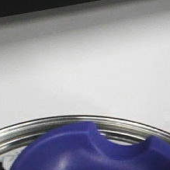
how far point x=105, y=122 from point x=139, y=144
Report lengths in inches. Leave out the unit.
2.8
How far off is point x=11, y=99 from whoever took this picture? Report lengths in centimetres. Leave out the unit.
39.7
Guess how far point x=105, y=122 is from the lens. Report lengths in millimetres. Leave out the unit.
211
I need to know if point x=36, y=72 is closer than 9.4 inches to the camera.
No.
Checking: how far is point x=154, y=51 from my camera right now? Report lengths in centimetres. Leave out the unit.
47.5
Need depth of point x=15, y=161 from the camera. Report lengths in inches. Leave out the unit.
4.8
